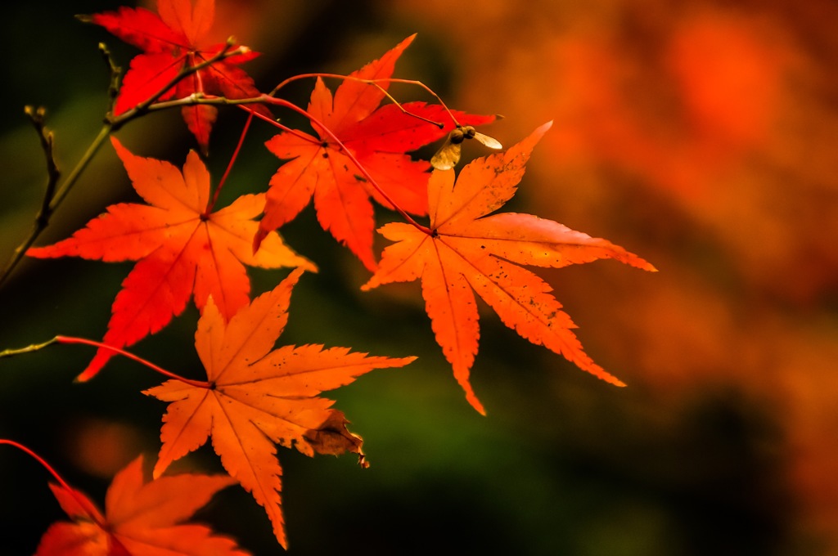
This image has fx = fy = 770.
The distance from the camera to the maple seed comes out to one hundred sixty-two millimetres.
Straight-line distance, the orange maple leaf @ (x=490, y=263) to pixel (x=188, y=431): eighty-one millimetres.
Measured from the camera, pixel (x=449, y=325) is one hundred eighty-five millimetres away.
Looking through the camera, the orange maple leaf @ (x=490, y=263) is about one hundred eighty-six millimetres away.
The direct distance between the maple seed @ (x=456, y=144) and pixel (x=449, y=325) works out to forty-six millimetres.
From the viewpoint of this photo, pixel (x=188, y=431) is one hundred eighty millimetres away.
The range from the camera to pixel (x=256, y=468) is one hundred seventy-seven millimetres.
